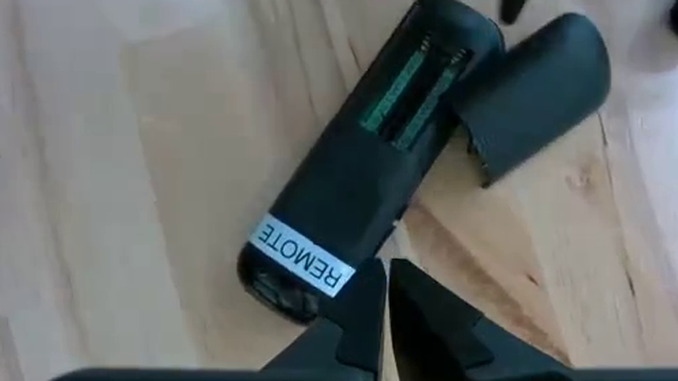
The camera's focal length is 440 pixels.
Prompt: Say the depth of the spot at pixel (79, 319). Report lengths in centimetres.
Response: 17.1 cm.

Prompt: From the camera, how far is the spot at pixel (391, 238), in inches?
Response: 6.9 in.

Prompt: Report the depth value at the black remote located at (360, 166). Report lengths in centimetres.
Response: 16.2 cm.

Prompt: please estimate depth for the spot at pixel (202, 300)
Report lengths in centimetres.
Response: 17.1 cm.

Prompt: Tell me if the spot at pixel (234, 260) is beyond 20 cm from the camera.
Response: No.

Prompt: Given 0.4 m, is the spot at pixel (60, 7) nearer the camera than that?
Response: Yes.

